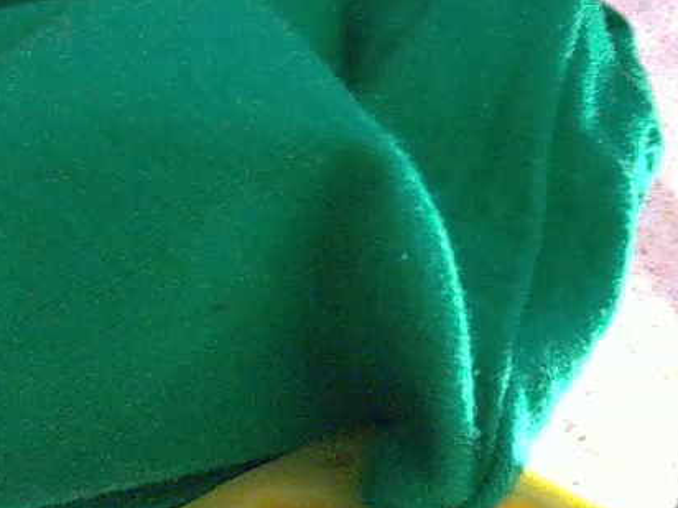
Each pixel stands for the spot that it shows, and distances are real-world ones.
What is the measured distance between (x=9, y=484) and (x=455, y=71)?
7.8 cm

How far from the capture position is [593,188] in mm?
82

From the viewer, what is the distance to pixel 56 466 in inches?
3.02

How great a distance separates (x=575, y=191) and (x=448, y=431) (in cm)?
3.7

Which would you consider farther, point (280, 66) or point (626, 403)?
point (626, 403)

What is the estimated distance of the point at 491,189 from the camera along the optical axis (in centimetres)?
8.4

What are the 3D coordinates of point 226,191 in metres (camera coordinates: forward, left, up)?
(0.079, 0.014, 0.008)

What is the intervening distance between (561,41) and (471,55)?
0.043ft

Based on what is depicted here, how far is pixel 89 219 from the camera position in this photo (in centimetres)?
7.9

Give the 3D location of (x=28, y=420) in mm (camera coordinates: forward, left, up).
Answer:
(76, 35, -19)

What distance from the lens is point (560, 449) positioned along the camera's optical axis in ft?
0.781

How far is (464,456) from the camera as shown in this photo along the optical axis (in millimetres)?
66

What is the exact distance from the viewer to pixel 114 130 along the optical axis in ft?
0.266

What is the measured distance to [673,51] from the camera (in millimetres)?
387

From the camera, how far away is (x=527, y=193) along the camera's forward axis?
81 mm

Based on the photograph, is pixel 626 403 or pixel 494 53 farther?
pixel 626 403

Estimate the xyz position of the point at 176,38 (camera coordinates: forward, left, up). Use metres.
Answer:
(0.087, 0.022, 0.029)

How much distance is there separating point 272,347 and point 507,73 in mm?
50

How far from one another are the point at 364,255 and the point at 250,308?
1.6 cm

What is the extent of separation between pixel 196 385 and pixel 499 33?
6.5 centimetres
